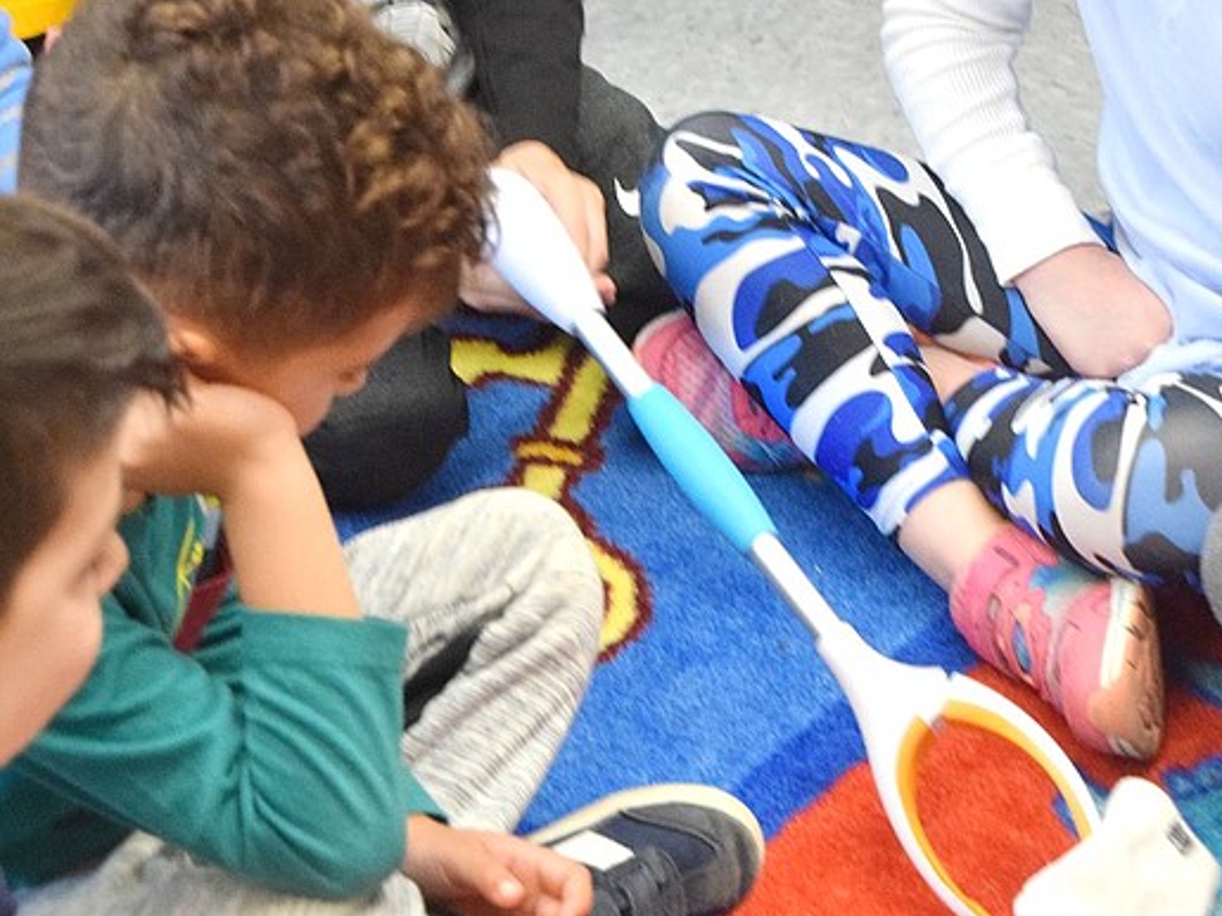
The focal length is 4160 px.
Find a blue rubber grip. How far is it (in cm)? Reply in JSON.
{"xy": [701, 466], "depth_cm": 237.7}
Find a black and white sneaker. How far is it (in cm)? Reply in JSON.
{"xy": [651, 883], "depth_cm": 229.0}
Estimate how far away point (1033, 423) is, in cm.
258.6
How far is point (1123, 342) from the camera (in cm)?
264.7
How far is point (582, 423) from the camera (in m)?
2.788
